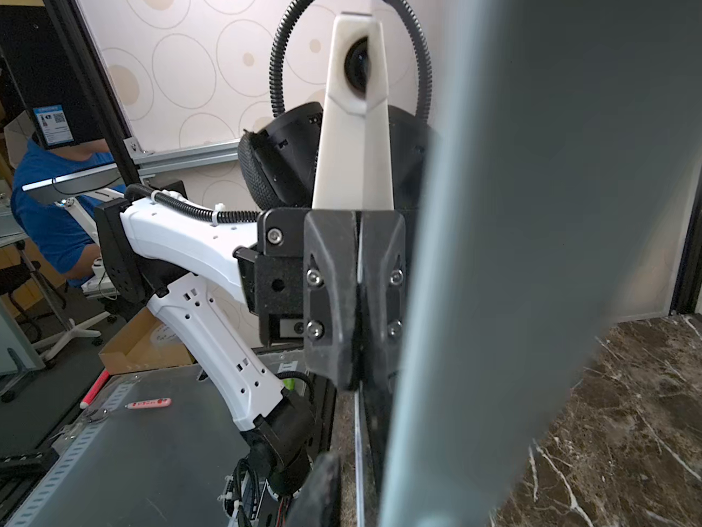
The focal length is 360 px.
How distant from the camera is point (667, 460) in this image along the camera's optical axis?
0.463 metres

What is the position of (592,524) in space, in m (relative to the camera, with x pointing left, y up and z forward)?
(-0.295, -0.297, 0.424)

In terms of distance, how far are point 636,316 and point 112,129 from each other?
107.6 centimetres

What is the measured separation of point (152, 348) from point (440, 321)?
983 mm

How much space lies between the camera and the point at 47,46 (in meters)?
0.694

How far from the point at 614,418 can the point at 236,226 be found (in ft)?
1.964

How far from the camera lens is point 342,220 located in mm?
153

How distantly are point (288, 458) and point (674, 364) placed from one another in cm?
64.5

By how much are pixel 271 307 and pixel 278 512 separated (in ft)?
1.479

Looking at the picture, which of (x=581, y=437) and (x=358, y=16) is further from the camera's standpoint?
(x=581, y=437)

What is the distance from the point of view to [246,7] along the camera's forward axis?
57.0cm

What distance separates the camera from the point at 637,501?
0.432 metres

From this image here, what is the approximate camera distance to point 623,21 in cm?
3.2

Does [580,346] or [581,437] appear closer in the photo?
[580,346]

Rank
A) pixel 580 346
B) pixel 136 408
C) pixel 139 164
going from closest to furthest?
pixel 580 346
pixel 139 164
pixel 136 408

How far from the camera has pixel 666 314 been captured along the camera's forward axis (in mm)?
735

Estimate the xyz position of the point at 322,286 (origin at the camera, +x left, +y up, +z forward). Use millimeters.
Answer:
(12, -9, 155)

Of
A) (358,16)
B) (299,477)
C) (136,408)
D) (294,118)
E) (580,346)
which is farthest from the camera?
(136,408)

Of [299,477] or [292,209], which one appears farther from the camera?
[299,477]

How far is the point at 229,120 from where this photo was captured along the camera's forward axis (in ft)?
2.115

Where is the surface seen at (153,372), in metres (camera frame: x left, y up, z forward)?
(0.439, -0.228, 0.848)

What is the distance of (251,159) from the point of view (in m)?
0.231

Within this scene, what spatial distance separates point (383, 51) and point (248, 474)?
0.598 m
